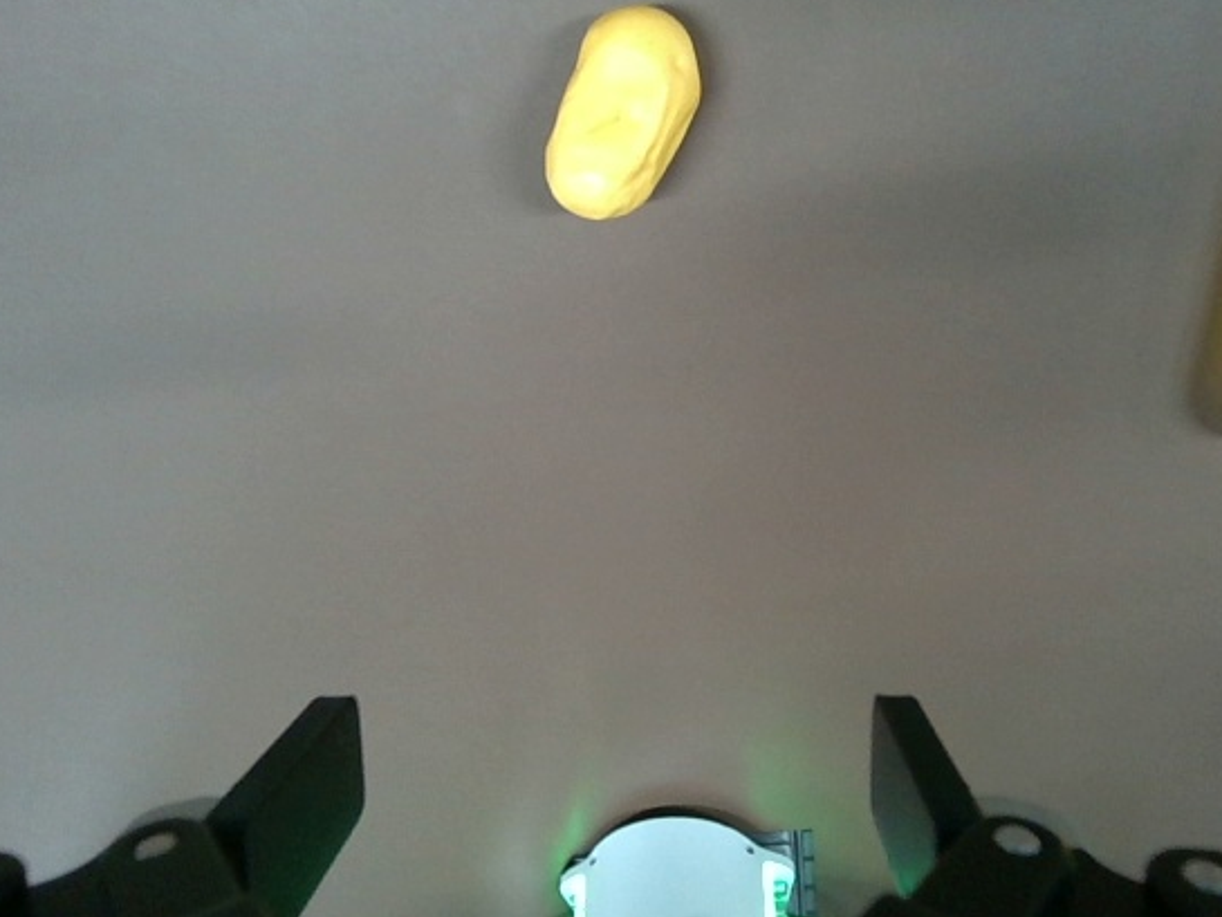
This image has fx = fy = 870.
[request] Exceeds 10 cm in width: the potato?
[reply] Nope.
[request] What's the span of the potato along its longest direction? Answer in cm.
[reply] ~9.3 cm.
